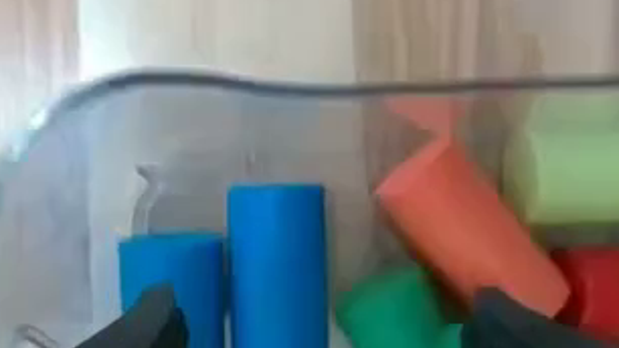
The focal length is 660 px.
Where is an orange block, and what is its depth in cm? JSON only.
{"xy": [468, 223], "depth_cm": 19.4}
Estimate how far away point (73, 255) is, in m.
0.21
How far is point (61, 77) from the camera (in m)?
0.21
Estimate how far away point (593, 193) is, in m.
0.20
